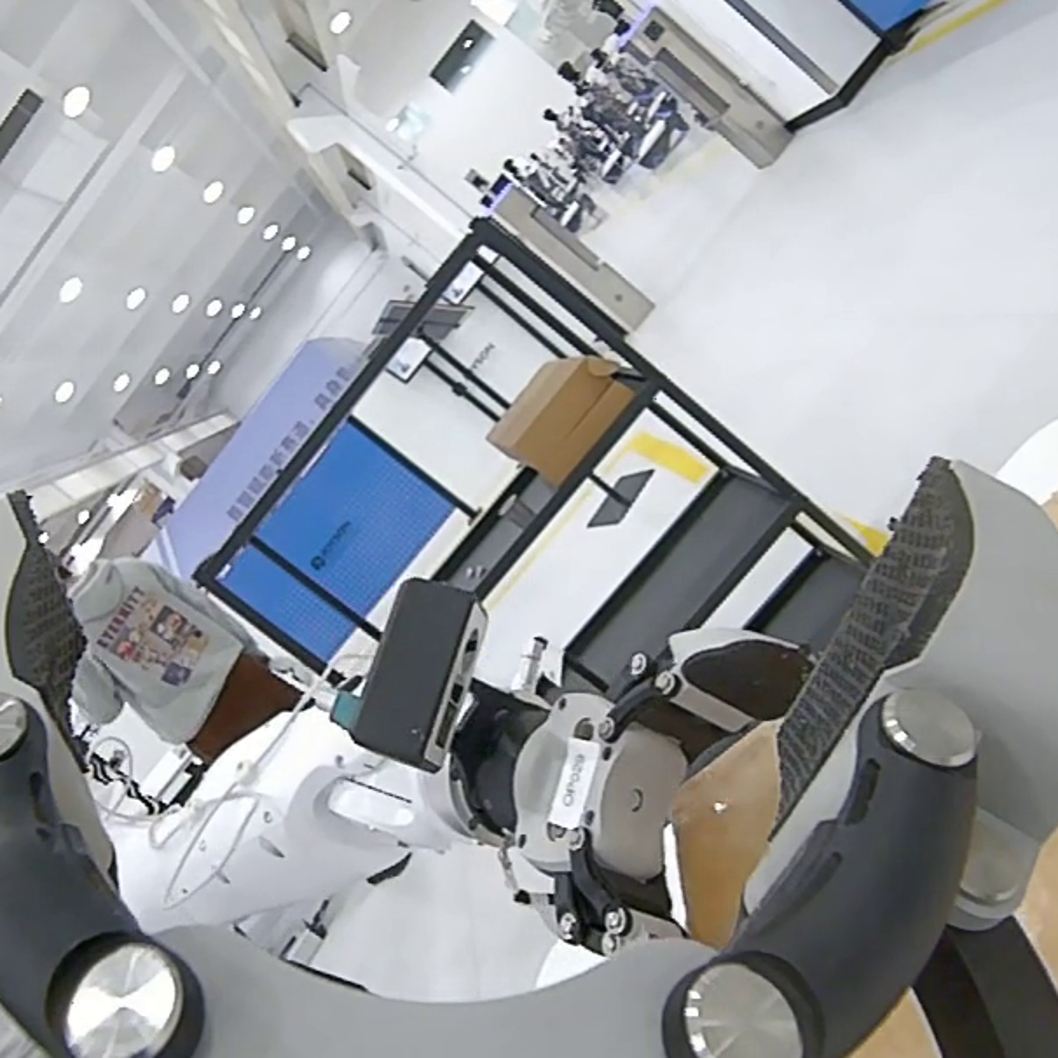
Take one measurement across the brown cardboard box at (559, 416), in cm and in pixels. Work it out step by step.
Physical span ≈ 22.6 cm
Endpoints: (522, 463), (605, 359)
Apparent span = sqrt((605 - 522)^2 + (463 - 359)^2) = 133 px
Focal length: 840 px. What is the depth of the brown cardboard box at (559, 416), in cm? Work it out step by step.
Distance = focal length * physical span / apparent span = 840 * 22.6 / 133 = 142.7 cm
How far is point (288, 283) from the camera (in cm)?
591.8
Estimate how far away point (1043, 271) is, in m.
1.751
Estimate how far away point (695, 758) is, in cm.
34.5
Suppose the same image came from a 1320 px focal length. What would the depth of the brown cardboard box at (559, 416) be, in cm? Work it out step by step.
Distance = focal length * physical span / apparent span = 1320 * 22.6 / 133 = 224.3 cm
